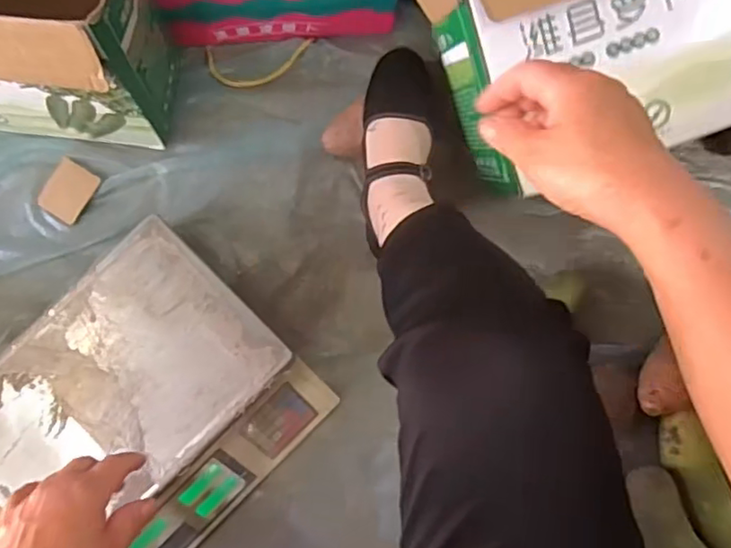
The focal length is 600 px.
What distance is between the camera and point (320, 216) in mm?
765

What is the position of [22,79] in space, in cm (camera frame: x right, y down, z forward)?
(-37.0, -20.8, 61.0)

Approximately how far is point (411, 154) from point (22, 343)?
478mm

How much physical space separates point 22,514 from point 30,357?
325mm

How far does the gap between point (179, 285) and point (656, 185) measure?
0.477 m

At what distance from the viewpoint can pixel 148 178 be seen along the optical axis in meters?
0.757

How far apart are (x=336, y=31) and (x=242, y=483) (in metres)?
0.588

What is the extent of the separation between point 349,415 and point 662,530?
0.376m

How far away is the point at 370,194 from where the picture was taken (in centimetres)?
68.4

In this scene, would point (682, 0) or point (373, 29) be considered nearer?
point (682, 0)

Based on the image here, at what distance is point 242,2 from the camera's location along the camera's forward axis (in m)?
0.723

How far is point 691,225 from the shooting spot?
305 millimetres

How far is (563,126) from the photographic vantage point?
33.8 centimetres

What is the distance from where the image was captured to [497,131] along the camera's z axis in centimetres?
38.6

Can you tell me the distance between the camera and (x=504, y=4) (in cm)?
59.2

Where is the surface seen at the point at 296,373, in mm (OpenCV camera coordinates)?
(-81, 112, 661)

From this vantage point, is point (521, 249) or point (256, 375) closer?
point (256, 375)

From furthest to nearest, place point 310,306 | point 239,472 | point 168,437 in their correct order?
point 310,306, point 239,472, point 168,437

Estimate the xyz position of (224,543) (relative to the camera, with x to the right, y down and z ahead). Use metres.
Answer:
(-0.171, 0.322, 0.691)

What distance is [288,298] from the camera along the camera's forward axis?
0.753 metres

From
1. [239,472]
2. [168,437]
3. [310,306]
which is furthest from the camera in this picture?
[310,306]

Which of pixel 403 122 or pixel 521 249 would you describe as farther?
pixel 521 249

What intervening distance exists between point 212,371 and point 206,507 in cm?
17.4
